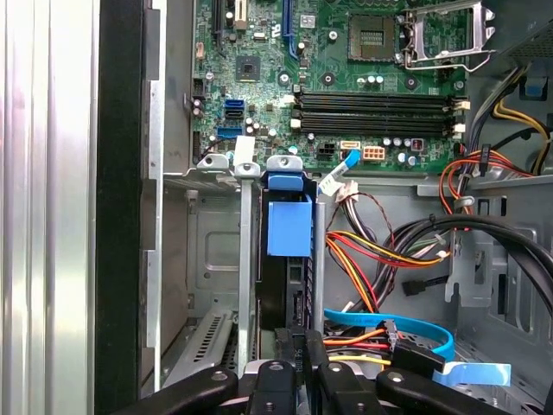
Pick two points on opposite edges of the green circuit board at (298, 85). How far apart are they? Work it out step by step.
Physical span: about 24.0 cm
Endpoints: (194, 85), (463, 85)
Span in pixels = 463 - 194 = 269 px
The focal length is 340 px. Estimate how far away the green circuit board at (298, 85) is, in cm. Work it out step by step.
Distance from the camera = focal length * physical span / span in pixels = 340 * 24.0 / 269 = 30.3 cm
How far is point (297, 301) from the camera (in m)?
0.171
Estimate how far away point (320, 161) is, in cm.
30.5
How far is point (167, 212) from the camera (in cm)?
24.8
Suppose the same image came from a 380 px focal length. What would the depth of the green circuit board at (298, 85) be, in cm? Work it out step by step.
Distance from the camera = focal length * physical span / span in pixels = 380 * 24.0 / 269 = 33.9 cm
